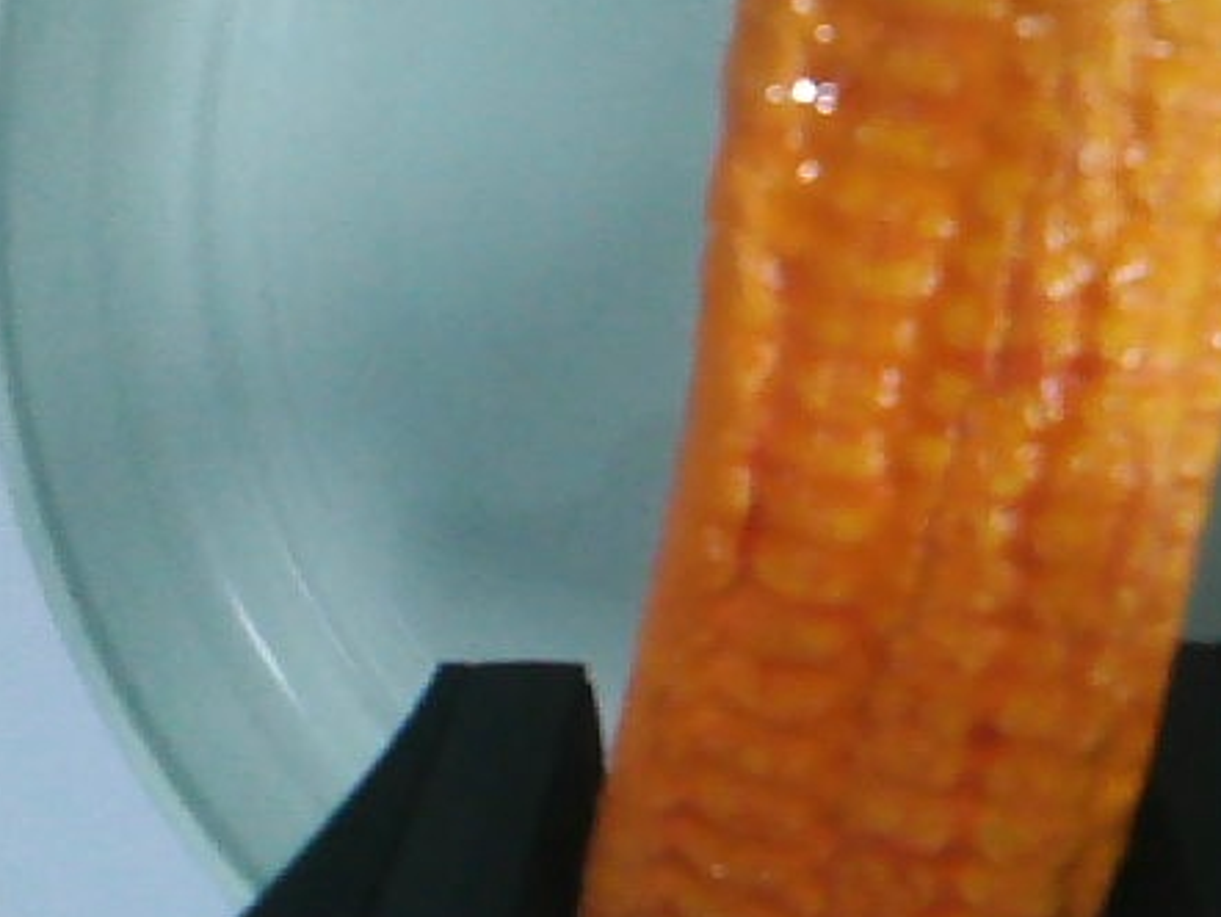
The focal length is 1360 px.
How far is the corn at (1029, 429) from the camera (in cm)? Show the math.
Physical span ~ 3.4 cm
Edge pixels: (698, 372), (1218, 462)
Apparent span = sqrt((1218 - 698)**2 + (462 - 372)**2) = 528 px
Distance from the camera = focal length * physical span / apparent span = 1360 * 3.4 / 528 = 8.8 cm
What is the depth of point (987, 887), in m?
0.09
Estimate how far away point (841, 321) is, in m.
0.09
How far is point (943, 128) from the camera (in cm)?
8.4
